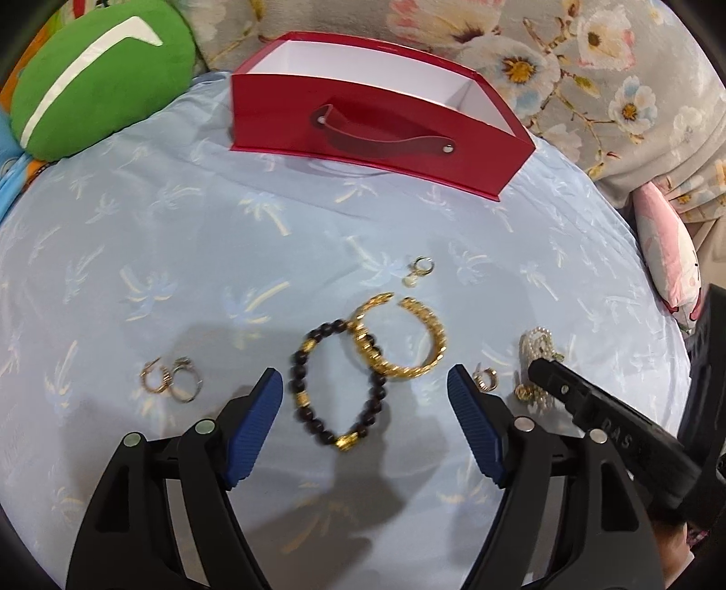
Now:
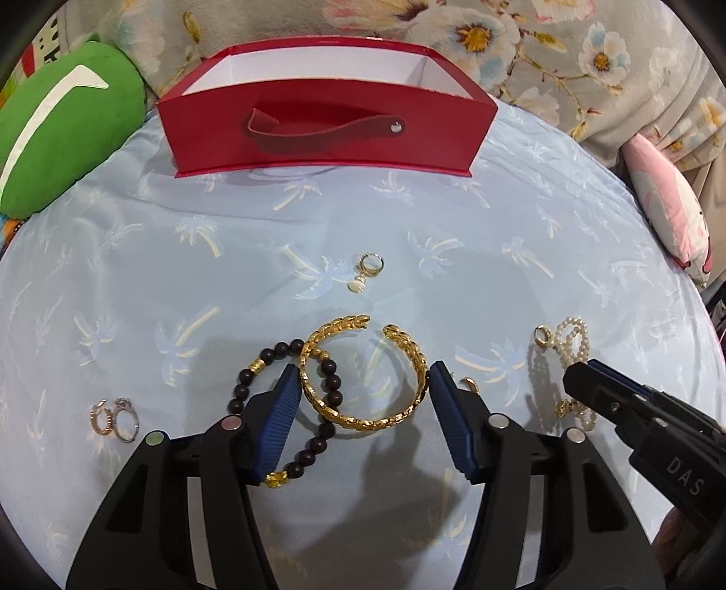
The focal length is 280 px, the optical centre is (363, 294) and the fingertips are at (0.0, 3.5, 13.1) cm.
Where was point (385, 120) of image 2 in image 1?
[441, 141]
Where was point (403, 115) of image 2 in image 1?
[456, 139]
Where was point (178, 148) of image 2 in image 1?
[242, 123]
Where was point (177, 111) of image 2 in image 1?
[249, 87]
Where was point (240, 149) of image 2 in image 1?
[304, 138]
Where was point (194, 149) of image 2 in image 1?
[259, 128]
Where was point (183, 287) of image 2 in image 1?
[251, 258]
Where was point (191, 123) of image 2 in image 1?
[261, 102]
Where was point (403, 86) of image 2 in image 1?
[463, 115]
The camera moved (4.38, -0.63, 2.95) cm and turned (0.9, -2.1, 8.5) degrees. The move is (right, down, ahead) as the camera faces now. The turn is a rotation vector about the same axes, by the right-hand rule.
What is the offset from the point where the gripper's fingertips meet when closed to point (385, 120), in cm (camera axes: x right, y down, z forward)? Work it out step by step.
In image 1: (441, 141)
Lens distortion: too large to triangulate
Depth by eye: about 21.4 cm
Right of the camera: about 2.0 cm
Down from the camera: about -15.5 cm
From the fingertips = (right, down, depth) - fingertips = (2.0, -15.5, 21.4) - (0.0, 3.5, 13.1) = (2.0, -19.0, 8.3) cm
Between the fingers? no
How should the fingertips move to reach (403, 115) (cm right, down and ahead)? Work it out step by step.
In image 1: (456, 139)
Lens distortion: too large to triangulate
Depth by eye: about 21.3 cm
Right of the camera: about 3.6 cm
Down from the camera: about -16.2 cm
From the fingertips = (right, down, depth) - fingertips = (3.6, -16.2, 21.3) - (0.0, 3.5, 13.1) = (3.6, -19.7, 8.2) cm
Between the fingers? no
